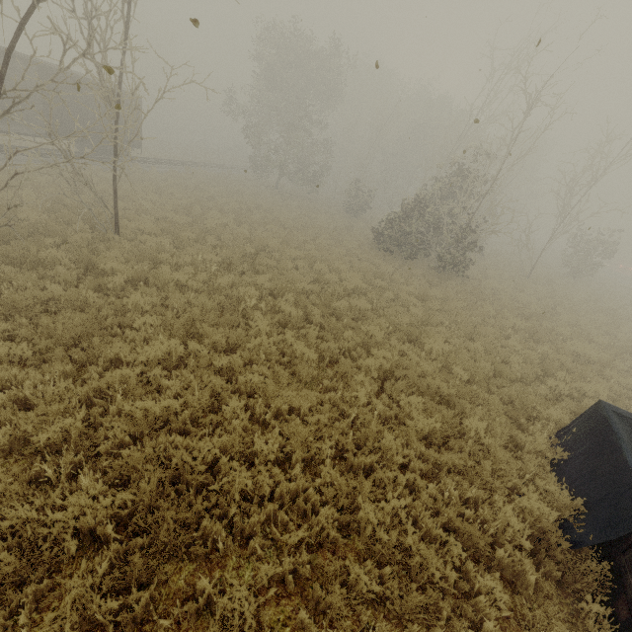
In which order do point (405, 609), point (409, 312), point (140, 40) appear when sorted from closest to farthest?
point (405, 609), point (409, 312), point (140, 40)

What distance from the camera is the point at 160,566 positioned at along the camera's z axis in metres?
3.34

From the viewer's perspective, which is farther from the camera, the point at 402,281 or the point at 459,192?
the point at 459,192

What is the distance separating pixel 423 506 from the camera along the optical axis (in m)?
4.89

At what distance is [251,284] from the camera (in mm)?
10172

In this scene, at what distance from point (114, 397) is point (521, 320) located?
1488 centimetres

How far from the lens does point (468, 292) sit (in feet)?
50.5

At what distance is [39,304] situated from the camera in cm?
649

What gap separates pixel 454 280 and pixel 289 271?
991 centimetres

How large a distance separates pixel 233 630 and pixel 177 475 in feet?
6.16

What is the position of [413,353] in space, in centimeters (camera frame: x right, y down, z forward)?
(276, 105, 897)

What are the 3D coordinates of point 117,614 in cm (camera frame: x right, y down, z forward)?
(-200, 300, 318)

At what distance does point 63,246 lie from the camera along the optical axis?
952 centimetres

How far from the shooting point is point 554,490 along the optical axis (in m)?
5.34

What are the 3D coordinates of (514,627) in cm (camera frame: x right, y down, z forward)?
(246, 386, 391)

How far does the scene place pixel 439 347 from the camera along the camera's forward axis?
915 centimetres

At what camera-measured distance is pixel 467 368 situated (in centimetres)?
886

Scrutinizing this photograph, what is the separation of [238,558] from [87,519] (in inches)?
70.5

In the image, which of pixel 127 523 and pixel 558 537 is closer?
pixel 127 523

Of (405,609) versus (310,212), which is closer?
(405,609)

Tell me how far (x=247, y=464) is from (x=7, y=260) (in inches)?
340

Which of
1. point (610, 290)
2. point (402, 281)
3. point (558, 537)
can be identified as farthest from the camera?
point (610, 290)
